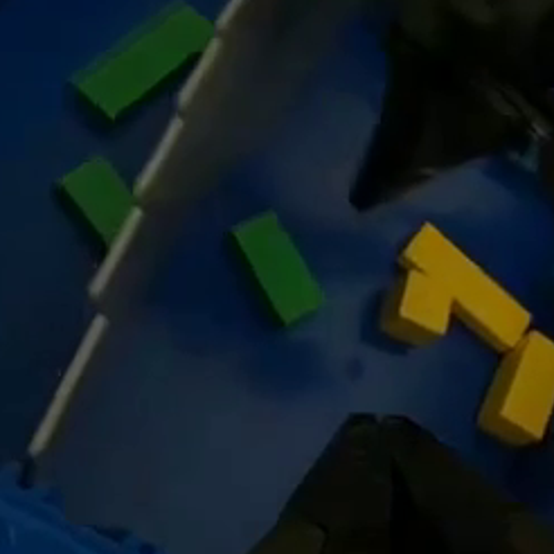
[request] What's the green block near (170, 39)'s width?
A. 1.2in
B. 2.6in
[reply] A
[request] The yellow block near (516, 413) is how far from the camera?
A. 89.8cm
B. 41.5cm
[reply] B
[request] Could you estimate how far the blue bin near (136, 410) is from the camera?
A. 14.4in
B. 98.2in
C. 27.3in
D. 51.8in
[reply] A
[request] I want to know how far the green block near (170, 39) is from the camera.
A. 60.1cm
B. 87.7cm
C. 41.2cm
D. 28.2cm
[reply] C
